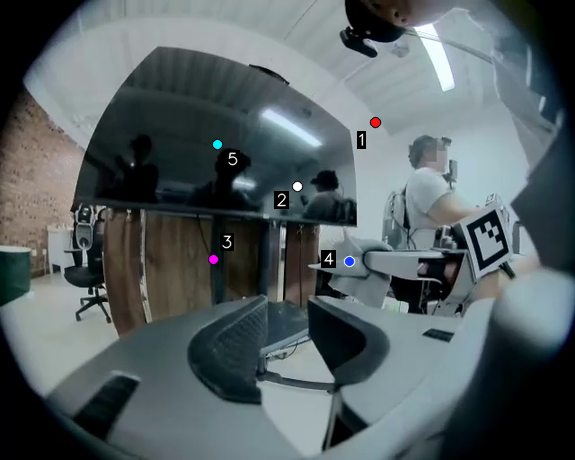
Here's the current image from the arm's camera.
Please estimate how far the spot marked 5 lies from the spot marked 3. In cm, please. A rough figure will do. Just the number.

41

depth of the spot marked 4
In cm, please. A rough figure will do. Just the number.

18

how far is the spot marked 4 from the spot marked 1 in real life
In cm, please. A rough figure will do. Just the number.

299

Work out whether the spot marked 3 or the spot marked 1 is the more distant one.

spot marked 1

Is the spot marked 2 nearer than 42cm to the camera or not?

Nope

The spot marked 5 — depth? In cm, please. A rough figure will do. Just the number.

37

